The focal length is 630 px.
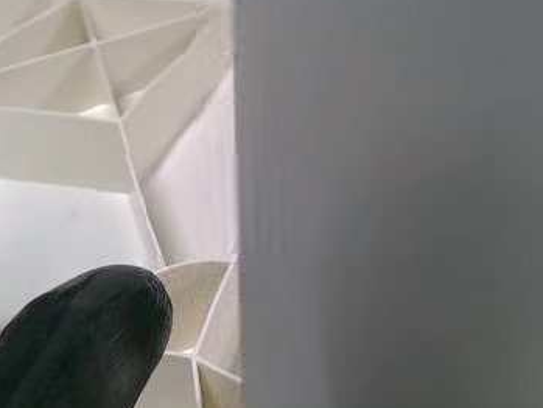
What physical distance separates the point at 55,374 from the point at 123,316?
16 millimetres

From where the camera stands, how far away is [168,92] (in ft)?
1.14

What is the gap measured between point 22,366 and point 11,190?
0.24 m

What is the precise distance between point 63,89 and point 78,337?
0.30 metres

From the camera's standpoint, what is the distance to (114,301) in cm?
8.1

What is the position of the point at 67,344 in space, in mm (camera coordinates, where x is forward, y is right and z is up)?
(70, -22, -15)

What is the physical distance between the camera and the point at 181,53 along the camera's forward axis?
38.5cm

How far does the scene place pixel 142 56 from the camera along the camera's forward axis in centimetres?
37.3

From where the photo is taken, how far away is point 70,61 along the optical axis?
0.35m

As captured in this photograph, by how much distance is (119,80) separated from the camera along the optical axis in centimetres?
35.8

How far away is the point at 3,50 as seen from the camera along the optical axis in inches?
15.10

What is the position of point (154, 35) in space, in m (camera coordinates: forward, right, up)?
(0.382, -0.070, 0.101)

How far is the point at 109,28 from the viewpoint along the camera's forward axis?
428 mm

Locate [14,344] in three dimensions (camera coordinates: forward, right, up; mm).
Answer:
(69, -28, -15)

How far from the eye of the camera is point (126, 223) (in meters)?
0.27
